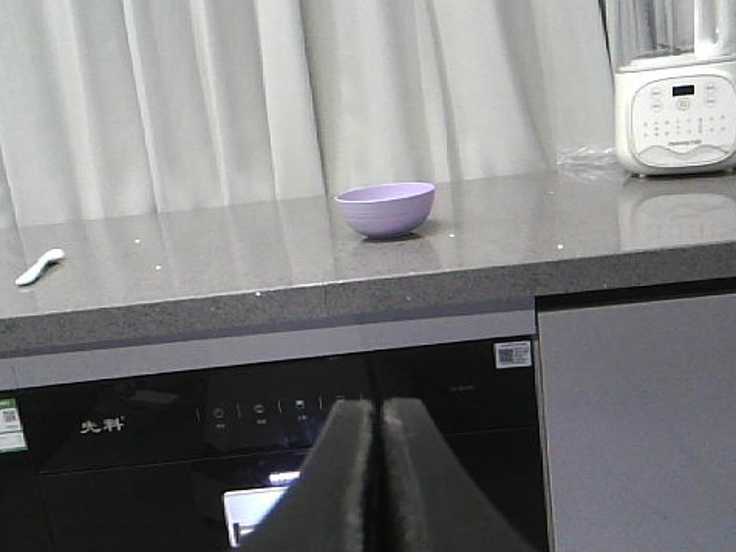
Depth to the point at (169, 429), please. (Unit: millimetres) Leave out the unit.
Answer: 904
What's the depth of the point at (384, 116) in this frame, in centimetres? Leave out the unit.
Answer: 141.3
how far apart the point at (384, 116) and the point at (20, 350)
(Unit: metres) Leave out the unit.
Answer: 0.780
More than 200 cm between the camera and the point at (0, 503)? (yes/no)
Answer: no
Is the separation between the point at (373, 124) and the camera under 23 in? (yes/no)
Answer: no
